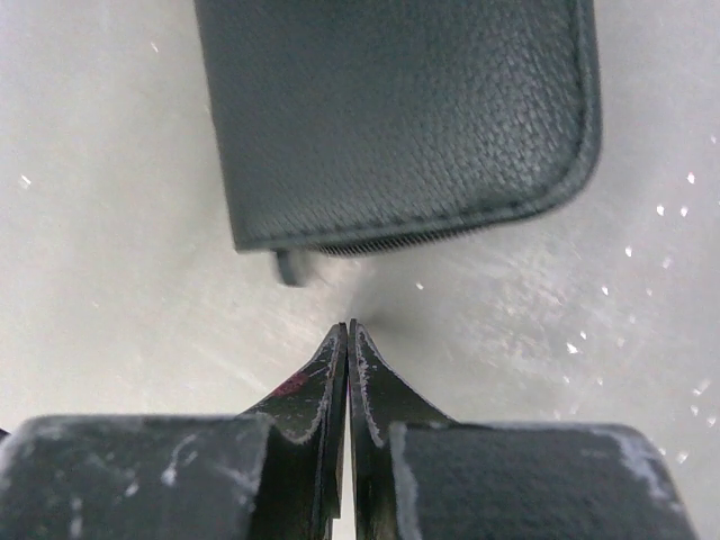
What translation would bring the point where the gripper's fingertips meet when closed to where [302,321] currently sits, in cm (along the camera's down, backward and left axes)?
(-0.3, -1.1, 1.7)

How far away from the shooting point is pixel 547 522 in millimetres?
29

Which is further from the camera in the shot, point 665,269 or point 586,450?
point 665,269

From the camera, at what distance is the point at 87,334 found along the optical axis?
0.567ft

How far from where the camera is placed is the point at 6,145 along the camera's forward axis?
0.168 m

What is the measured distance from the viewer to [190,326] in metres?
0.166

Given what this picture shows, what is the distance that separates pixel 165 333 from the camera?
0.552ft

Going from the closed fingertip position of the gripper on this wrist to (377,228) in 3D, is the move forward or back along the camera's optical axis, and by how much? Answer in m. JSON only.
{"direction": "back", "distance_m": 0.029}

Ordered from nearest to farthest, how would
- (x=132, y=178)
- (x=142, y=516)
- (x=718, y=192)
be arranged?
(x=142, y=516) → (x=718, y=192) → (x=132, y=178)

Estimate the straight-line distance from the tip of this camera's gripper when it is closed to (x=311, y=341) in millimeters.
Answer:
19

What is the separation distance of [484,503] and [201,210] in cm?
15.1

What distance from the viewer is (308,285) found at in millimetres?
158

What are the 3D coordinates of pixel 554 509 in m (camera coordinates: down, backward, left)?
(0.016, -0.030, -0.013)

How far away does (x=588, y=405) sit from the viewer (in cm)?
15.0

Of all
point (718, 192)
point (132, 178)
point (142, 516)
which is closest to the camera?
point (142, 516)

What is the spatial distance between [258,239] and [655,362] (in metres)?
0.136

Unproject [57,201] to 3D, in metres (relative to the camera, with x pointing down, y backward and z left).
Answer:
(-0.028, -0.168, 0.116)

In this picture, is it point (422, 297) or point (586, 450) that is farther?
point (422, 297)

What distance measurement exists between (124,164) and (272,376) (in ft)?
0.315

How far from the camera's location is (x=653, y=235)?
14.1cm

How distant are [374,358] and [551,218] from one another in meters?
0.079

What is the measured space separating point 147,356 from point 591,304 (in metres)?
0.163

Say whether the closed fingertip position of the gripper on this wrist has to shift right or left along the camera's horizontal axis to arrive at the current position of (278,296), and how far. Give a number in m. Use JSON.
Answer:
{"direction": "left", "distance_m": 0.026}

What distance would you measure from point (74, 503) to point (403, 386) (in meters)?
0.071

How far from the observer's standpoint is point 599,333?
0.481 ft

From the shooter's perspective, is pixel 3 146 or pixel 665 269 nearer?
pixel 665 269

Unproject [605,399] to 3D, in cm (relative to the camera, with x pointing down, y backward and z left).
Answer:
(4.3, -14.9, -8.4)
